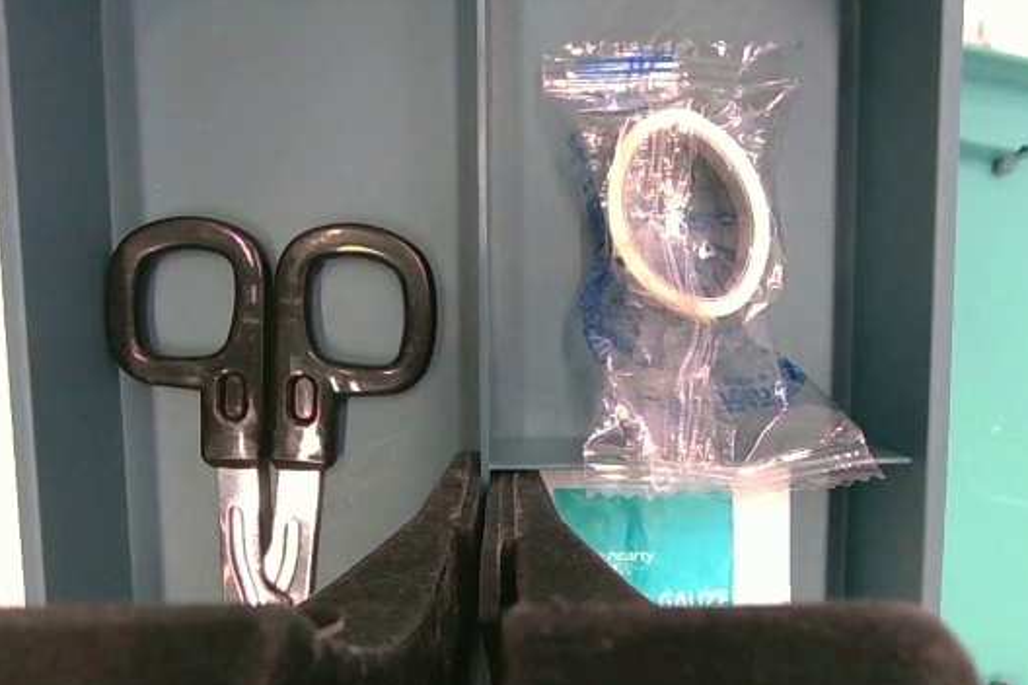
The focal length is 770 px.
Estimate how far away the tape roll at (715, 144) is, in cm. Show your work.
Real span ≈ 3.7 cm
Opposite edges: (689, 109), (689, 316)
Span in the image = 316 - 109 = 207 px
Depth = focal length × real span / span in the image = 770 × 3.7 / 207 = 13.8 cm
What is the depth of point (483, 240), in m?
0.140
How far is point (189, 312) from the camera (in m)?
0.149
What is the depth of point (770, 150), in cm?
14.5
